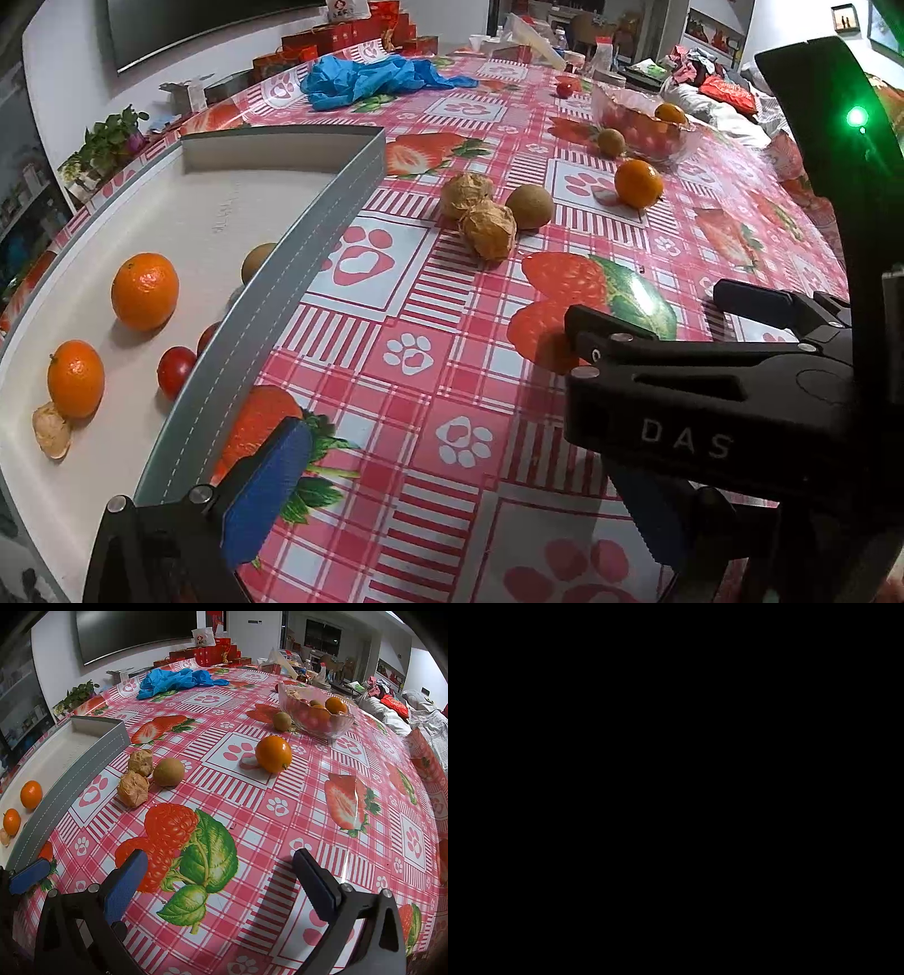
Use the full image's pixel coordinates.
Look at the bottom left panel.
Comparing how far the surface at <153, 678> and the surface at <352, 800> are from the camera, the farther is the surface at <153, 678>.
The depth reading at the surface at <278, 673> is 51.8 centimetres.
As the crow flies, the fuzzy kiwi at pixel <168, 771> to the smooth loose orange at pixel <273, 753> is 9.0 centimetres.
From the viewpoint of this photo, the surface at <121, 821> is 12.8 centimetres away.
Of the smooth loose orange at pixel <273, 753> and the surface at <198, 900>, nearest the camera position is the surface at <198, 900>.
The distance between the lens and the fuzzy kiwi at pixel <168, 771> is 13.6 centimetres.
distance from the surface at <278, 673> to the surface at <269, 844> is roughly 71.2 centimetres
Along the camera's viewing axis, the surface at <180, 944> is 7.8 centimetres out.
